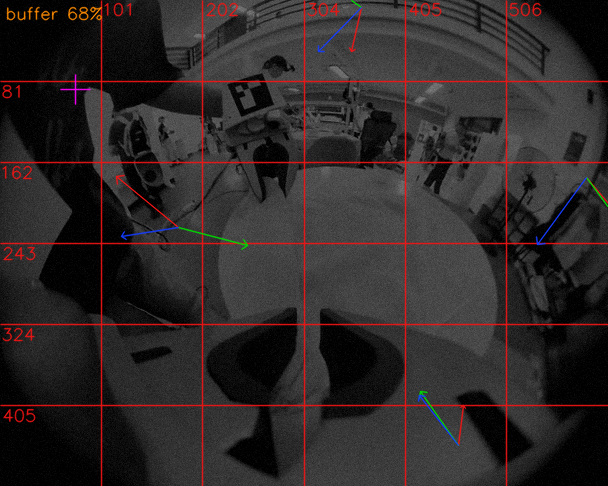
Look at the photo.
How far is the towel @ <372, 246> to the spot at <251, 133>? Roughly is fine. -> Approximately 265 mm.
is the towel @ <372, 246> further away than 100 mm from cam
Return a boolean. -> True
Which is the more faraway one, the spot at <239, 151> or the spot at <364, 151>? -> The spot at <364, 151>.
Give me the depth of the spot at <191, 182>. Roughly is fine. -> Approximately 2281 mm.
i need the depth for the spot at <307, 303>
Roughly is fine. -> Approximately 162 mm.
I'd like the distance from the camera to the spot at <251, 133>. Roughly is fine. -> Approximately 190 mm.
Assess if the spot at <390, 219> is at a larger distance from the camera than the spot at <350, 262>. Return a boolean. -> True
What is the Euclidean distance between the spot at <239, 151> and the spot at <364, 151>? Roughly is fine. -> Approximately 2127 mm.
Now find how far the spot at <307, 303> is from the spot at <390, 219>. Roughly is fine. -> Approximately 235 mm.
